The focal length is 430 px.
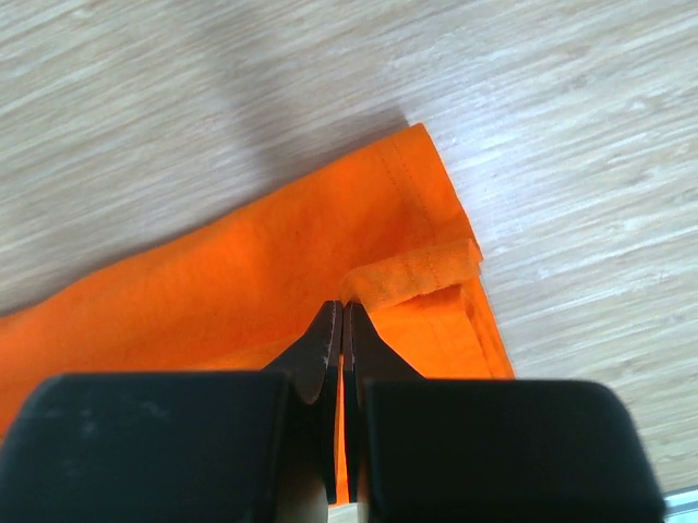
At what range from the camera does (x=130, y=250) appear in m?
0.209

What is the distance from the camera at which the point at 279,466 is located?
38 mm

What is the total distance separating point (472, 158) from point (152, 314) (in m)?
0.169

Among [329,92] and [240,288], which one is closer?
[329,92]

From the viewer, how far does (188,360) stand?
8.33 inches

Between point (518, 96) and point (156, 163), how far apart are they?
0.163 metres

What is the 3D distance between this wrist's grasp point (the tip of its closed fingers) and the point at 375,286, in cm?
1.5

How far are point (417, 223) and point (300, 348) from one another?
10.2 cm

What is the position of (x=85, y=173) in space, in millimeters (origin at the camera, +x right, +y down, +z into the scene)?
(-122, -40, 194)

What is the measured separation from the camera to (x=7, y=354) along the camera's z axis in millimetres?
217

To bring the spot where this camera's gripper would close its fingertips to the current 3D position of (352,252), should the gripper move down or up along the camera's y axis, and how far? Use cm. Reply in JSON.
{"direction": "up", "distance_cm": 2.2}

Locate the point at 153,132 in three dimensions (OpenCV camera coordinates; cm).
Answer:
(-8.7, -5.7, 18.7)

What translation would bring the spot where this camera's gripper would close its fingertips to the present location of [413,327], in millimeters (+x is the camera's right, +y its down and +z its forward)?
(34, 15, 63)

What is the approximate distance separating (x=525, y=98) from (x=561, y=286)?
9.6 centimetres

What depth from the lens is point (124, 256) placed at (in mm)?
210

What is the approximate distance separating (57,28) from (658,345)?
328mm

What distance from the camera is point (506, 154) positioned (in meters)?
0.193

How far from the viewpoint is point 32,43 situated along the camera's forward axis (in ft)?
0.569

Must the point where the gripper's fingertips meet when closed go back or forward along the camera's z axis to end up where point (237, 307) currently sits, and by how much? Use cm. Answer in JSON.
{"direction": "forward", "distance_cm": 5.5}

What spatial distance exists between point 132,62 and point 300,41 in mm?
71

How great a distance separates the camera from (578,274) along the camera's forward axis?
0.217 m

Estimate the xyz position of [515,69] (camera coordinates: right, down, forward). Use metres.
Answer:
(0.070, -0.081, 0.179)

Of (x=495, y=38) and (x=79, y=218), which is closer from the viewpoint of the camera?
(x=495, y=38)

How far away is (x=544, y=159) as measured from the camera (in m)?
0.194
